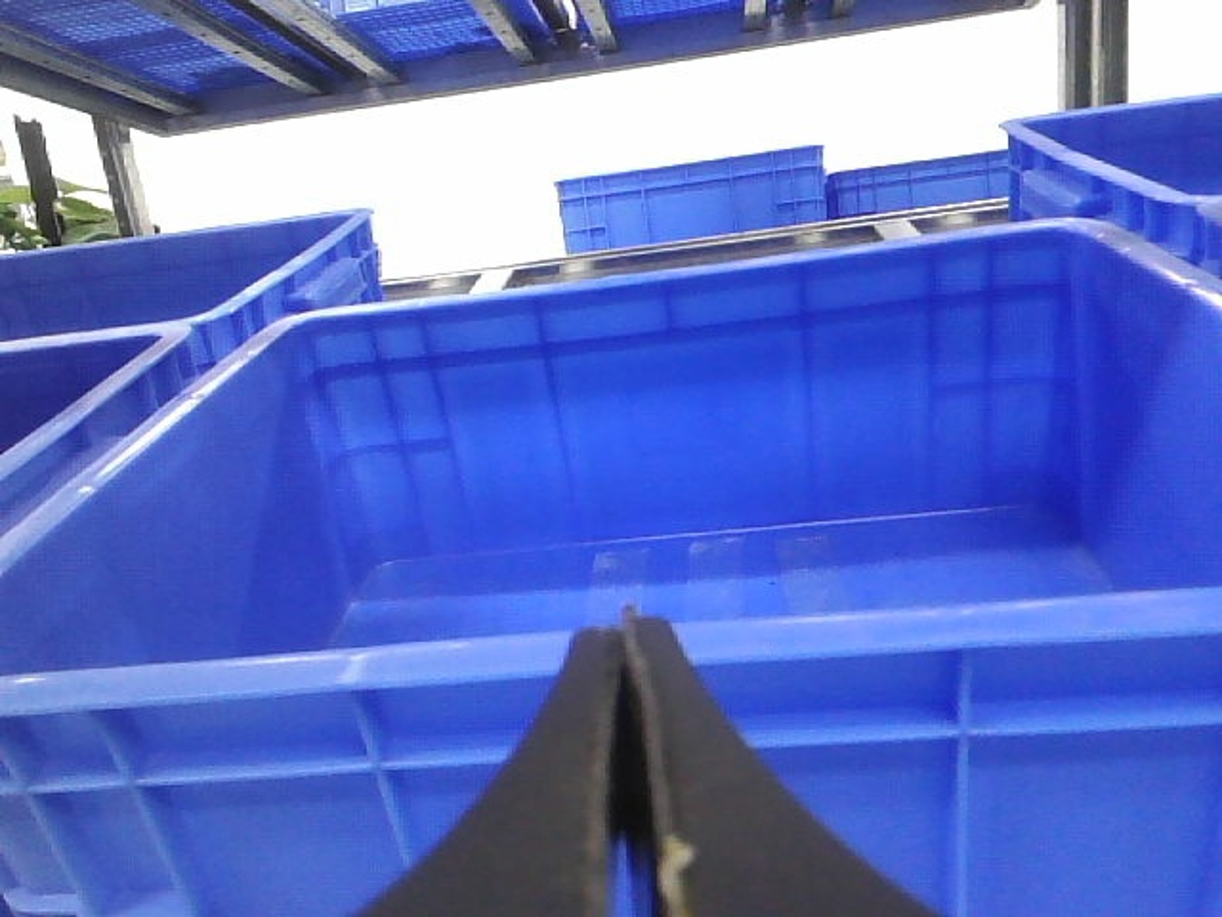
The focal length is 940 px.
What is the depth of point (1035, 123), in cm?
76.2
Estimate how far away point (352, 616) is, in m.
0.530
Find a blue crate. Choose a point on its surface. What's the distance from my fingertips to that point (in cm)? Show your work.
Where the fingertips would meet: at (629, 694), depth ≈ 11.7 cm
Blue crate: at (766, 190), depth ≈ 152.1 cm
Ahead = object depth - fingertip depth = 152.1 - 11.7 = 140.4 cm
Right of the fingertips ≈ 25.8 cm
Down from the fingertips ≈ -43.0 cm
Straight-line distance = √(ahead² + right² + down²) = √(140.4² + 25.8² + (-43.0)²) = 149.1 cm
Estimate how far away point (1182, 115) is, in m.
0.751
